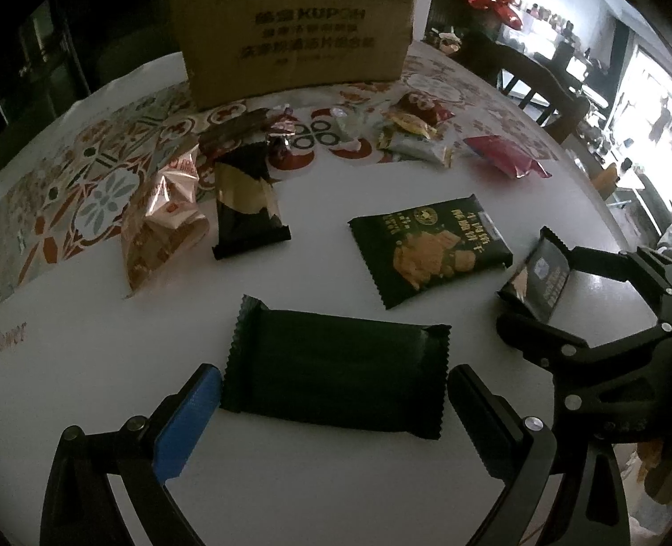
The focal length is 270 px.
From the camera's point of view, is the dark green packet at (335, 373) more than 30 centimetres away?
No.
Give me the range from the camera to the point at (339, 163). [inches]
7.0 inches.
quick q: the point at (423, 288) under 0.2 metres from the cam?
Yes.
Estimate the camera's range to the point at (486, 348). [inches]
4.8 inches.
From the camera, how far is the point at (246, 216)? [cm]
14.0 centimetres.
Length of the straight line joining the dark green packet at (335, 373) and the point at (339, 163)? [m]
0.136 metres.
